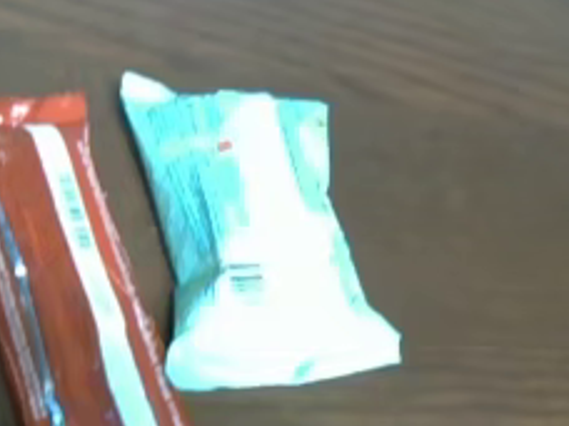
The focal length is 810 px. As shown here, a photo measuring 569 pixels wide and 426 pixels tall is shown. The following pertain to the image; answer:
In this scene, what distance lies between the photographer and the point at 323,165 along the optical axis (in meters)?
0.289

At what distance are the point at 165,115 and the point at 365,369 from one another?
4.53 inches

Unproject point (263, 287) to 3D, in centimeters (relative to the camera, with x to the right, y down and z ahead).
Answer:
(-0.6, 2.3, 25.0)

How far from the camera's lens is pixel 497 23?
468 millimetres

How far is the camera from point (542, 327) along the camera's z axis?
0.339 m

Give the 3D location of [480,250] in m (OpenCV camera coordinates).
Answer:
(0.087, 0.017, 0.351)

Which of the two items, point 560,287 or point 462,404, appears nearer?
point 462,404

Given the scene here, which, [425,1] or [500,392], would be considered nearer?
[500,392]

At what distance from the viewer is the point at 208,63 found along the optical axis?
13.81 inches

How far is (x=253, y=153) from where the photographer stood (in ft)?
0.903

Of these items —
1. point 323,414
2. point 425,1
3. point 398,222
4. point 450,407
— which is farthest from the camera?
point 425,1

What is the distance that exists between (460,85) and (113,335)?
9.67 inches

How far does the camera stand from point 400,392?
29.1cm

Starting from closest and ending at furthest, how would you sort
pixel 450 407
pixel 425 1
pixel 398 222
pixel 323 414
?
pixel 323 414, pixel 450 407, pixel 398 222, pixel 425 1

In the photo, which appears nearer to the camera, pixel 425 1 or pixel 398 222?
pixel 398 222

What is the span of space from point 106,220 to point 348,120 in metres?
0.138

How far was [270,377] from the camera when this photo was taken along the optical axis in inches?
10.26

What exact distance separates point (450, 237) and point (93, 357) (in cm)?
17.1

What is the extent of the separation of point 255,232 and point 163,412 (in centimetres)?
6.2

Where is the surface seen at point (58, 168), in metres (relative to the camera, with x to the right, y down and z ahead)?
(-0.071, -0.014, 0.268)

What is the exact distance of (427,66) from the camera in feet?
1.362

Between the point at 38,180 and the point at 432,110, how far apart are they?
0.668ft

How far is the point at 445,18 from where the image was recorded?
44.9 centimetres
